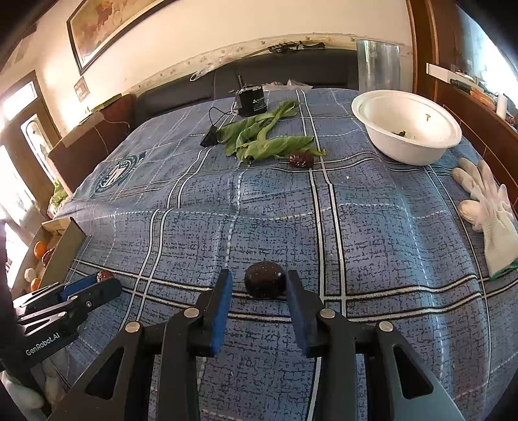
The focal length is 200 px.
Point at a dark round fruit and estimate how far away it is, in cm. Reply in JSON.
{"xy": [264, 279], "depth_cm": 11.9}
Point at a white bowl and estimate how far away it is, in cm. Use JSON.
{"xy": [404, 149], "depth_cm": 15.5}
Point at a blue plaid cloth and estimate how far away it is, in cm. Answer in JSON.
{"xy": [372, 226], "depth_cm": 13.0}
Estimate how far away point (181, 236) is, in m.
0.17
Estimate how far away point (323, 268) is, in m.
0.13
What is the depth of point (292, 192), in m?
0.17
